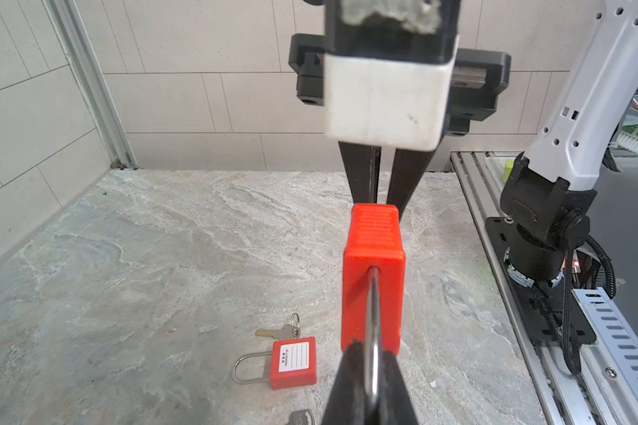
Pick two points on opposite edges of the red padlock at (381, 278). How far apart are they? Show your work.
Real size ≈ 2.0 cm
Opposite edges: (343, 277), (403, 280)
Apparent size = √((403 − 343)² + (280 − 277)²) = 60 px
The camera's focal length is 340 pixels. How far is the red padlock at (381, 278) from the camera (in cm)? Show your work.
Distance = focal length × real size ÷ apparent size = 340 × 2.0 ÷ 60 = 11.3 cm
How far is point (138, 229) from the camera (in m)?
0.554
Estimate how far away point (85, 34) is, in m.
0.636
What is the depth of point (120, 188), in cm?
65.4
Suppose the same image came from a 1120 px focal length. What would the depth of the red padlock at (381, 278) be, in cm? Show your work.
Distance = focal length × real size ÷ apparent size = 1120 × 2.0 ÷ 60 = 37.3 cm
